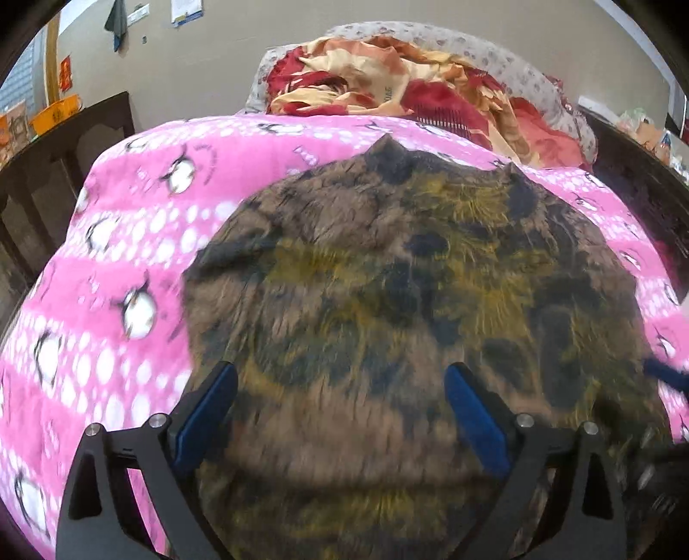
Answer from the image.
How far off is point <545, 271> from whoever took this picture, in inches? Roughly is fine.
About 6 inches from the camera.
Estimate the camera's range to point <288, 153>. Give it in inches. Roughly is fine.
Around 8 inches.
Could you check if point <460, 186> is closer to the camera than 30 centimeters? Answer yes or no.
Yes
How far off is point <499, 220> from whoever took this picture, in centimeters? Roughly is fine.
About 18 centimeters from the camera.
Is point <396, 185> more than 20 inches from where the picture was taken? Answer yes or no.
No
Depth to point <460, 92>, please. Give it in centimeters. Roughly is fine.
It's 52 centimeters away.
